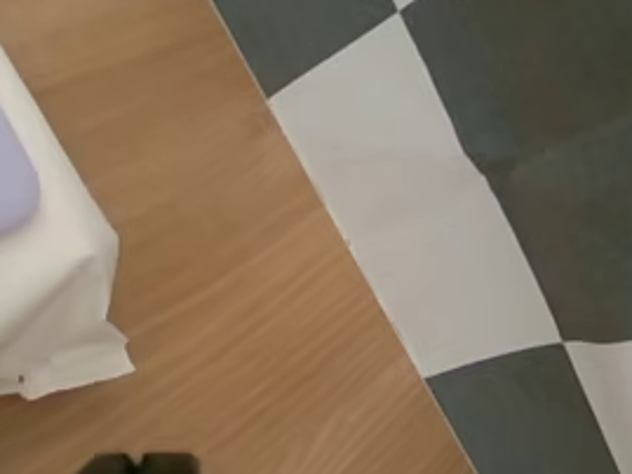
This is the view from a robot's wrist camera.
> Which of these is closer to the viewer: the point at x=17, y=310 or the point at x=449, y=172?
The point at x=17, y=310
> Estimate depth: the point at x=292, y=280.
425 mm
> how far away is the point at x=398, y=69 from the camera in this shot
397 mm
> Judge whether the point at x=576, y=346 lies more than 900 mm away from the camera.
No
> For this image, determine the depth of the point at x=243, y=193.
421 mm
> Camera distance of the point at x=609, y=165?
327 mm
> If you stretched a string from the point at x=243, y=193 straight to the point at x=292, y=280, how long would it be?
46 mm
